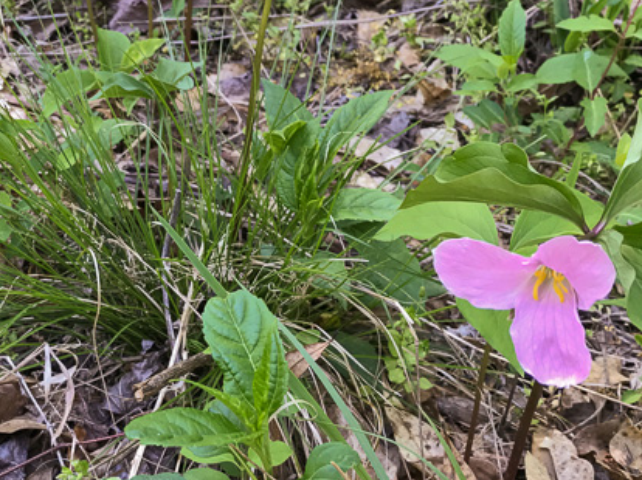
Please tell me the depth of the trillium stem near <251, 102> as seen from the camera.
25.2 inches.
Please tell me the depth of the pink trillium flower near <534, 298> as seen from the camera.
17.2 inches.
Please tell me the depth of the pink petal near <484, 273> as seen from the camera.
17.0 inches.
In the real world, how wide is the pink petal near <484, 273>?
1.1 inches.
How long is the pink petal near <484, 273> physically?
1.7 inches.
